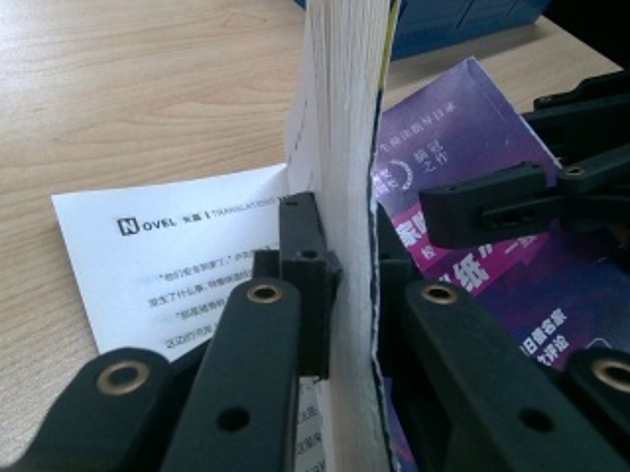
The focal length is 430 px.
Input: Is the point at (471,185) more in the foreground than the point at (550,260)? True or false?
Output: true
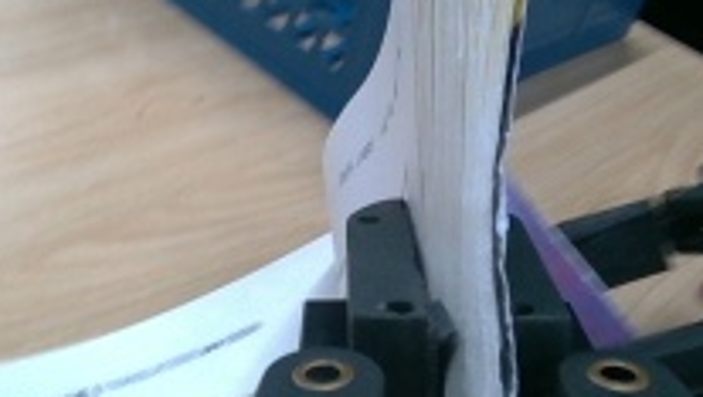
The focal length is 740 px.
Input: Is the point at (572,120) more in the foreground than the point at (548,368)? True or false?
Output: false
